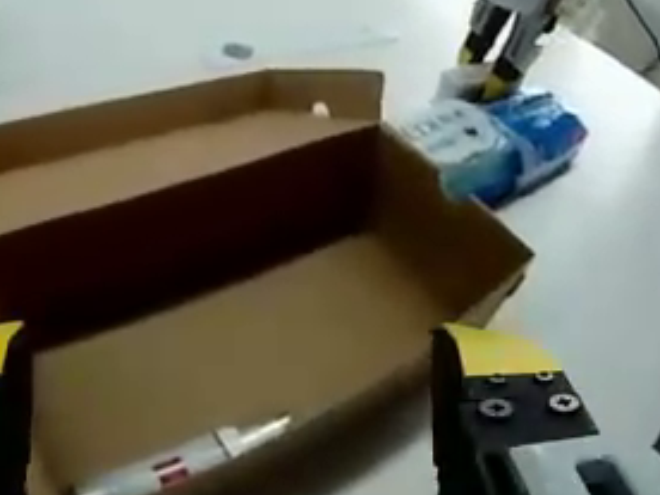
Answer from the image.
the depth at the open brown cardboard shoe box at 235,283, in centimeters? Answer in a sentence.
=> Measured from the camera, the open brown cardboard shoe box at 235,283 is 34.7 cm away.
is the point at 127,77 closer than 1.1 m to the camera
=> yes
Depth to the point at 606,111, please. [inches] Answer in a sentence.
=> The camera sees the point at 606,111 at a depth of 26.2 in.
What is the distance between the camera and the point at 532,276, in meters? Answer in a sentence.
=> The point at 532,276 lies at roughly 0.415 m from the camera.
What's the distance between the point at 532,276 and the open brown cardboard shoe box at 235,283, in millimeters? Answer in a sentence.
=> The vector from the point at 532,276 to the open brown cardboard shoe box at 235,283 has a length of 247 mm.
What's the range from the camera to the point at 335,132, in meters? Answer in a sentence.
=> The camera is separated from the point at 335,132 by 0.345 m.
